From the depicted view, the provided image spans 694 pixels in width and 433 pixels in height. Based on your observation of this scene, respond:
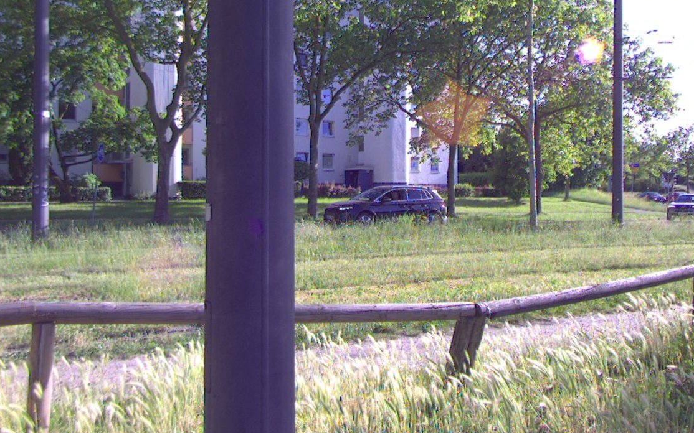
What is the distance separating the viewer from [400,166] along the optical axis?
5254cm

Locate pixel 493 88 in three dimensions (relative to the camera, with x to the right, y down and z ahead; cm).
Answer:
(799, -673, 3309)

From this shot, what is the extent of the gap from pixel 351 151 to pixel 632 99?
25.9 meters

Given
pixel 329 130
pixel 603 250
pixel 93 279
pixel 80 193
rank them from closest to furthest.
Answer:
pixel 93 279
pixel 603 250
pixel 80 193
pixel 329 130

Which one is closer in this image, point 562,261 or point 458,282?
point 458,282

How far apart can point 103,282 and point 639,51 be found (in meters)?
31.9

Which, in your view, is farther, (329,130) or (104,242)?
(329,130)

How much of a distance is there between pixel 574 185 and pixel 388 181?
24.4 meters

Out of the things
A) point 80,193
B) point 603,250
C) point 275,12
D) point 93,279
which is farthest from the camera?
point 80,193

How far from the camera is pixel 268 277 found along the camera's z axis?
857 centimetres

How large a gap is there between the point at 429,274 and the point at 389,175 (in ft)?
140

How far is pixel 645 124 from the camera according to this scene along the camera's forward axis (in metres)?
34.2

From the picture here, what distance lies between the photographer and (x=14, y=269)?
31.3 ft

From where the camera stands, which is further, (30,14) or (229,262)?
(30,14)

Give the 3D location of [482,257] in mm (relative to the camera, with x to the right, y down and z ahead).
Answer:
(2295, 668, 10491)

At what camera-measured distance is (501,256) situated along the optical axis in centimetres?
1110

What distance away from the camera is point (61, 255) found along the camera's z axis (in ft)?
33.8

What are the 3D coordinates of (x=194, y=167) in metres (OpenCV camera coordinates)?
(-0.53, -0.17, 2.14)

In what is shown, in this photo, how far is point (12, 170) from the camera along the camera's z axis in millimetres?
35566

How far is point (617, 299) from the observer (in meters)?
7.60

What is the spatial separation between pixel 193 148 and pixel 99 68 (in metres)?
27.6

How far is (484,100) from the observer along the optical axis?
35909 millimetres

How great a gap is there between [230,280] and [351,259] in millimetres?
2932
